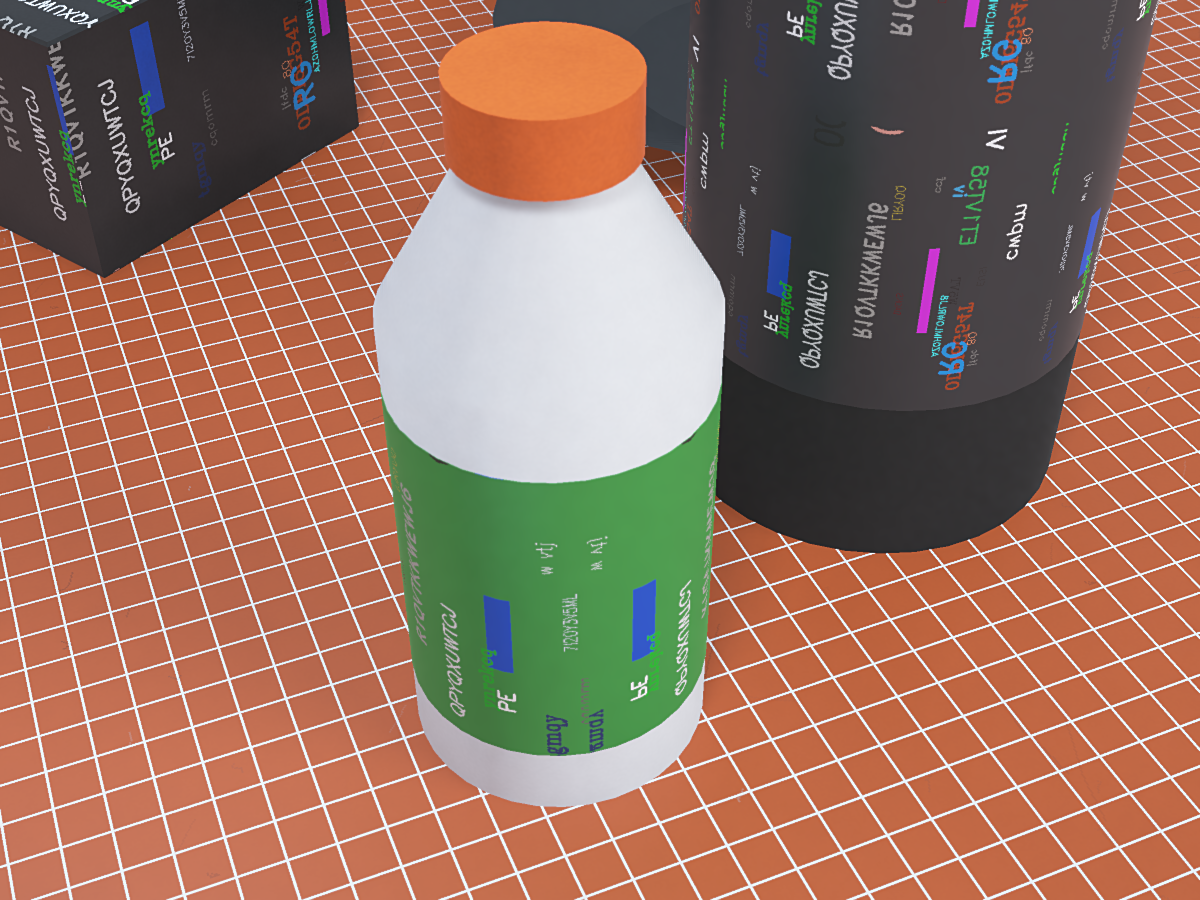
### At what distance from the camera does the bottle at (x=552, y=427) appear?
The bottle at (x=552, y=427) has a depth from the camera of 24.1 cm.

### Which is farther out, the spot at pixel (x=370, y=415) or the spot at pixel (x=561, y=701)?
Ranking the spot at pixel (x=370, y=415) and the spot at pixel (x=561, y=701) by depth, the farther comes out as the spot at pixel (x=370, y=415).

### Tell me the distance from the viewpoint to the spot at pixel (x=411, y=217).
The spot at pixel (x=411, y=217) is at a depth of 45.4 cm.

